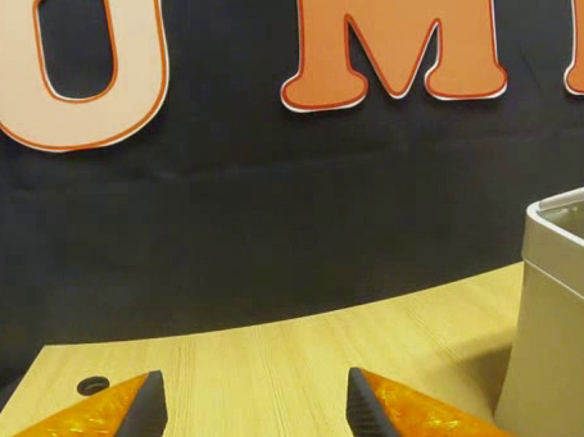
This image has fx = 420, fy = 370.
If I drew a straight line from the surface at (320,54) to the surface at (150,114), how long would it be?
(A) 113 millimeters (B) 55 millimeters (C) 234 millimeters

(C)

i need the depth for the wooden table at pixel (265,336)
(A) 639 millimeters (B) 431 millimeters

(A)

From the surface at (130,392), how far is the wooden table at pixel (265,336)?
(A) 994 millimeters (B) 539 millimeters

(B)

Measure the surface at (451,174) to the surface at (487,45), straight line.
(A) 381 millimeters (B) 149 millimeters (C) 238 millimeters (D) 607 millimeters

(C)

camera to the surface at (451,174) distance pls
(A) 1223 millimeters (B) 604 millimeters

(B)

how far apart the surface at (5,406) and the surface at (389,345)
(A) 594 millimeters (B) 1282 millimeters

(A)

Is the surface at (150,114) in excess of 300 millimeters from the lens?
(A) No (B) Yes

(B)

